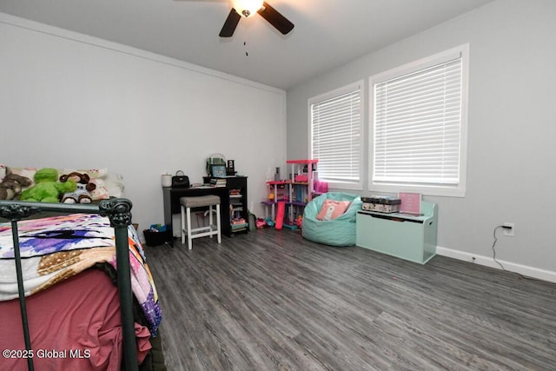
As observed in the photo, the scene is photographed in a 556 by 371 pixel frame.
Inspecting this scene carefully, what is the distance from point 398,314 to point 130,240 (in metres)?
1.73

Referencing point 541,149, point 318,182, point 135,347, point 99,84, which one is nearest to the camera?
point 135,347

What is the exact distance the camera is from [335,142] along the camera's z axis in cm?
365

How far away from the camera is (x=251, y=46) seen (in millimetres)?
2865

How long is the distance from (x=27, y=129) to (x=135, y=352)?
9.48 feet

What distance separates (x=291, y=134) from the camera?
440 cm

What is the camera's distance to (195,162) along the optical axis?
347cm

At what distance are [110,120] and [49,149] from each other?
673mm

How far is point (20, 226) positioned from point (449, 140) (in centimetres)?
347

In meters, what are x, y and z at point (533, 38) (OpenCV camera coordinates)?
(2.19, -1.26, 2.00)

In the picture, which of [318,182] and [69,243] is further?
[318,182]

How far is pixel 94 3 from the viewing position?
2.12 meters

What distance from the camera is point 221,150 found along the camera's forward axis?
147 inches

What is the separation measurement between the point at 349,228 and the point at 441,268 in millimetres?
995

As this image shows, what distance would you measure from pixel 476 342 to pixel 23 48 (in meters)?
4.47

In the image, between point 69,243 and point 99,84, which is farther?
point 99,84

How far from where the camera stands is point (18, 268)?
0.67 m

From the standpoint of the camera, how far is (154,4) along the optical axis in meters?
2.15

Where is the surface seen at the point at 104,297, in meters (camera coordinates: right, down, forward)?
(-0.58, 0.38, 0.78)

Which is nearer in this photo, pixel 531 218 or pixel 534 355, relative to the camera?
pixel 534 355

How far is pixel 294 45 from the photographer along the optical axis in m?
2.86

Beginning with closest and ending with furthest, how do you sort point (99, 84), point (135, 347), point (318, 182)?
point (135, 347)
point (99, 84)
point (318, 182)

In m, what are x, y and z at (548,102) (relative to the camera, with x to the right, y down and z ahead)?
(2.27, -0.70, 1.96)
